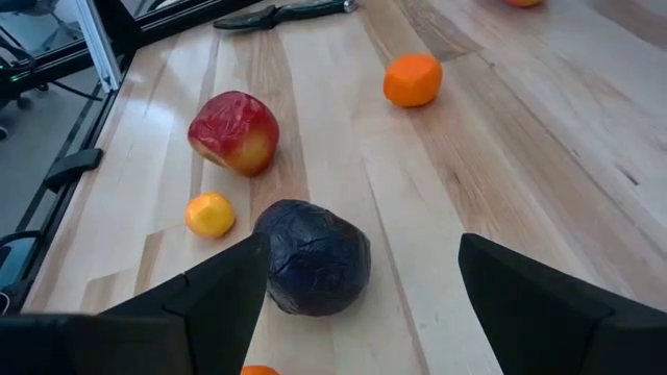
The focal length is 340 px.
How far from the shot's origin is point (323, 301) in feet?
0.511

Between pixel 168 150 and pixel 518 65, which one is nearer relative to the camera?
pixel 518 65

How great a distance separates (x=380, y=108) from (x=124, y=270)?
0.230m

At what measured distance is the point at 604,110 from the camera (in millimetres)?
216

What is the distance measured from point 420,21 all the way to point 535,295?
1.095 ft

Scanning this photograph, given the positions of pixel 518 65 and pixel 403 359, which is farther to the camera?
pixel 518 65

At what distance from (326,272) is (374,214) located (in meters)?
0.074

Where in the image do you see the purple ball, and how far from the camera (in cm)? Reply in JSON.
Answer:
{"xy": [312, 258], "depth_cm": 15.2}

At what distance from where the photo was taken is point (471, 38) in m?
0.300

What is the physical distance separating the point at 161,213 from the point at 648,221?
1.031ft

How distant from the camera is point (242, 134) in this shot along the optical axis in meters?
0.233

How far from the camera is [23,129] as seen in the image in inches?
95.06

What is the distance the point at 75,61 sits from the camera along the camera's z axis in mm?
508

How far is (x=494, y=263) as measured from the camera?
86mm

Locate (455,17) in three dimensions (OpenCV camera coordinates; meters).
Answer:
(0.118, -0.168, 0.328)

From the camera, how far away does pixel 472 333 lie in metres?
0.160

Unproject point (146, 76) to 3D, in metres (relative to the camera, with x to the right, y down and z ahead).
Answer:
(-0.247, -0.149, 0.442)

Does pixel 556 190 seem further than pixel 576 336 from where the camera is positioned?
Yes
